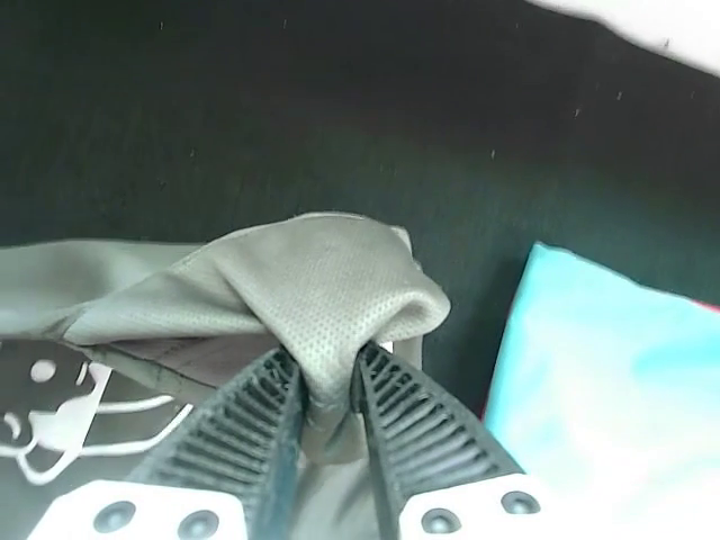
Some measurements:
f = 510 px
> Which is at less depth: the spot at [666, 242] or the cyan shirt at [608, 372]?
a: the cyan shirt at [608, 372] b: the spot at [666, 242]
a
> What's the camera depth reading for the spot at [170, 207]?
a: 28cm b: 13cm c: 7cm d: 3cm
a
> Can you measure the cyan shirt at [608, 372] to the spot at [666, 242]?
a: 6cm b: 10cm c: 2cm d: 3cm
b
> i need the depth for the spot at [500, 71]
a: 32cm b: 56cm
a
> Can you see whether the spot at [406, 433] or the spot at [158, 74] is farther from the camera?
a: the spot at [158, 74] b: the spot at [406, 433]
a
